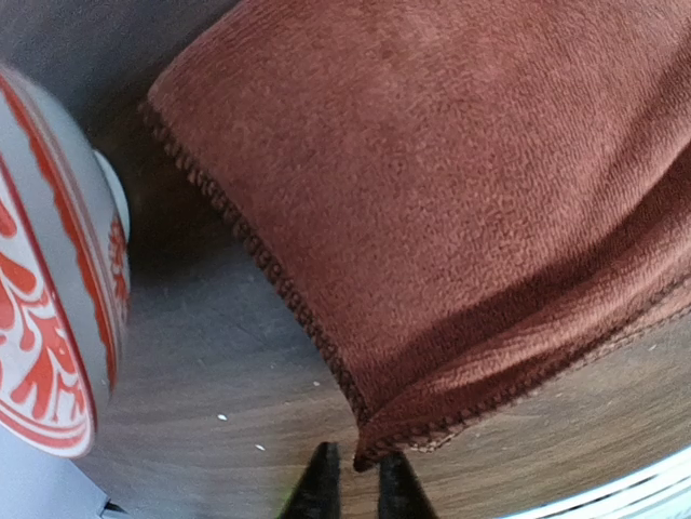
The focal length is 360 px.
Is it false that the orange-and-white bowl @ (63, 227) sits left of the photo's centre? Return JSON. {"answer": "no"}
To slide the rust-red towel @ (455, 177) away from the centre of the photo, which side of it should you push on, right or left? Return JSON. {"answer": "left"}
